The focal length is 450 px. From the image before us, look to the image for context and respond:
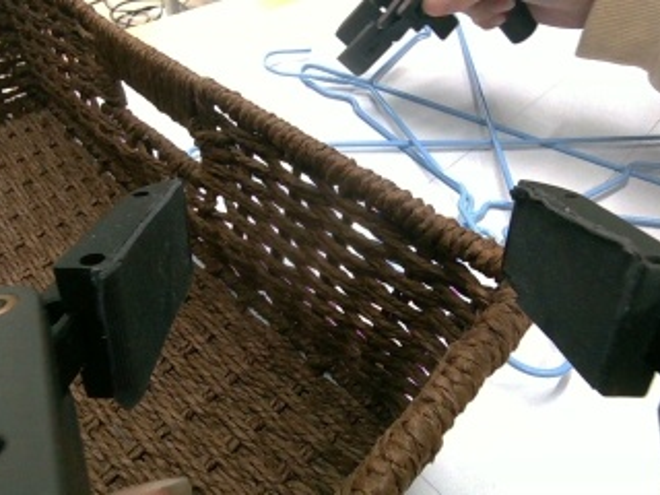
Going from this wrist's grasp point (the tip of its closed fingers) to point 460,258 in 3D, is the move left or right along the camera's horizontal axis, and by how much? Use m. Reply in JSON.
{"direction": "right", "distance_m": 0.035}

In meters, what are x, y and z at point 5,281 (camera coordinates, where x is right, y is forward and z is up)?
(-0.176, 0.236, -0.018)

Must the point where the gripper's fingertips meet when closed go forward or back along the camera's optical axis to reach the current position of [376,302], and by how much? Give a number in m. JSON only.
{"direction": "forward", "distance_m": 0.054}

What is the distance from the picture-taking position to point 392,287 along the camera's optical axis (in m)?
0.154

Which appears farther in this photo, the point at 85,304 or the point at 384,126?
the point at 384,126

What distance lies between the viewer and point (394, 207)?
0.136 meters

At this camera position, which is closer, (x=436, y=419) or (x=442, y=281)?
(x=436, y=419)

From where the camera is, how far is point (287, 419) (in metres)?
0.201

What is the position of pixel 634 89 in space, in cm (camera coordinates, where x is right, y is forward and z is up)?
(29.8, 44.3, 15.5)

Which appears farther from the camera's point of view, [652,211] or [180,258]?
[652,211]

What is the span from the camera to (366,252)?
155mm

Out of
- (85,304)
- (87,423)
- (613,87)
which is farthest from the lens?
(613,87)

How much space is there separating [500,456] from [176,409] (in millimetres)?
147

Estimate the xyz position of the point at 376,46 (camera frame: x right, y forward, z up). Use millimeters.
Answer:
(36, 346, 156)

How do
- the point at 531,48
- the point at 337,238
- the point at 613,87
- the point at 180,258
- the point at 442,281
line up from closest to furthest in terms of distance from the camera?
the point at 180,258, the point at 442,281, the point at 337,238, the point at 613,87, the point at 531,48

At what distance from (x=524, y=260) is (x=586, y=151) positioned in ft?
1.068

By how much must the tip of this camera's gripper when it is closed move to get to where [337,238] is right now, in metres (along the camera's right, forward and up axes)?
(0.000, 0.055, -0.001)

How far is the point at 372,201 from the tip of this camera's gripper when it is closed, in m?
0.036

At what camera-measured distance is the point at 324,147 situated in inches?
5.90

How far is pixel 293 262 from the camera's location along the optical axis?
0.615ft

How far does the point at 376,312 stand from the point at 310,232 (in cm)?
3.9

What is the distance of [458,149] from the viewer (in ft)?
1.171

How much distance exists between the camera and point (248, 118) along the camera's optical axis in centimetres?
16.8

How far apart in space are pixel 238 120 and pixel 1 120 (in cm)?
26.2

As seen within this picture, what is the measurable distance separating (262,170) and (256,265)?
48 millimetres

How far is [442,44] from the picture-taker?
18.97 inches
